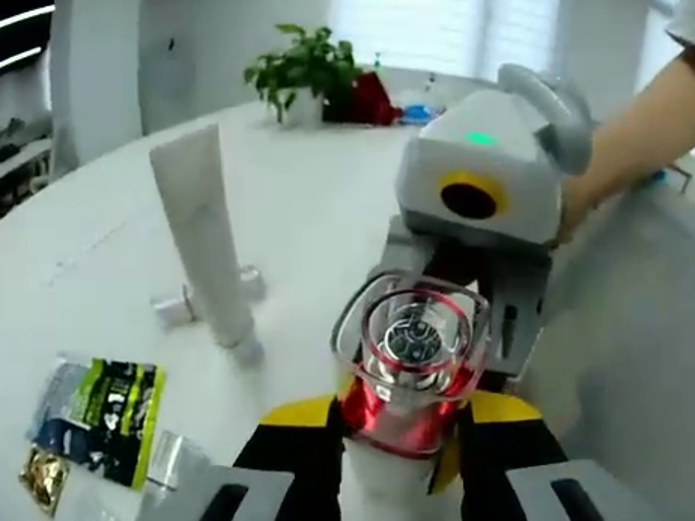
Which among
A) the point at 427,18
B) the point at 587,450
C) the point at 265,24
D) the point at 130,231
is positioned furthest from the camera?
the point at 265,24

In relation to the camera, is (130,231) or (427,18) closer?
(130,231)

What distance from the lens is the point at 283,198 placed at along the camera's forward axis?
524mm

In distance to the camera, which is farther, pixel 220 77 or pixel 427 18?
pixel 220 77

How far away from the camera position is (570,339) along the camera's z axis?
22.3 cm

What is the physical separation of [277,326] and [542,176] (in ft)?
0.86

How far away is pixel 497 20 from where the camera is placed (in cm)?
161.6

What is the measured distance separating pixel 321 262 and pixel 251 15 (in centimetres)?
284.6

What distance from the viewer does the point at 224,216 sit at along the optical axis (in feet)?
0.67

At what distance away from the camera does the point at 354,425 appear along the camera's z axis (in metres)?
0.10

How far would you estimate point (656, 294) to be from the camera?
0.494 feet

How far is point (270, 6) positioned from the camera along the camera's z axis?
2024 millimetres

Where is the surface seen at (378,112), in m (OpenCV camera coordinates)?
(0.092, -0.500, 1.000)

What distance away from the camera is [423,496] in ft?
0.55

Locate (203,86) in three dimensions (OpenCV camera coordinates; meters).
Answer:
(-1.483, -1.655, 2.597)

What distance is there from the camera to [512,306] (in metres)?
0.14

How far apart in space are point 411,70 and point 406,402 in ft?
8.12

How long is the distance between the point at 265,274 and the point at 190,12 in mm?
3401

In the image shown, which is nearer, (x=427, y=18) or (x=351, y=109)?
(x=351, y=109)

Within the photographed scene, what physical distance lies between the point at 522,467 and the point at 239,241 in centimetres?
41.2

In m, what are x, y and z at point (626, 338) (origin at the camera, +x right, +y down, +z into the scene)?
(0.205, 0.062, 0.167)

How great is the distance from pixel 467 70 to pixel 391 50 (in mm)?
580

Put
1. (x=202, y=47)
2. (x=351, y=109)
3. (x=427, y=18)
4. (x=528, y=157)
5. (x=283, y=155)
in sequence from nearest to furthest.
1. (x=528, y=157)
2. (x=283, y=155)
3. (x=351, y=109)
4. (x=427, y=18)
5. (x=202, y=47)
